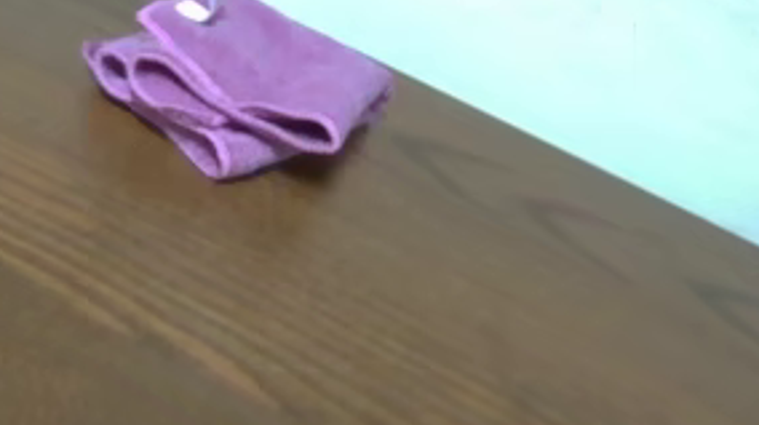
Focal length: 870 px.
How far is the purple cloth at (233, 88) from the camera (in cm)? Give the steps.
Physical size ≈ 11.8 cm
Endpoints: (129, 35), (340, 143)
Size in pixels = √((340 − 129)² + (143 − 35)²) = 237 px
Depth = focal length × physical size ÷ size in pixels = 870 × 11.8 ÷ 237 = 43.3 cm
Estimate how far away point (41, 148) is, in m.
0.399
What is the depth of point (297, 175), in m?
0.456
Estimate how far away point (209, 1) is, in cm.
47.3
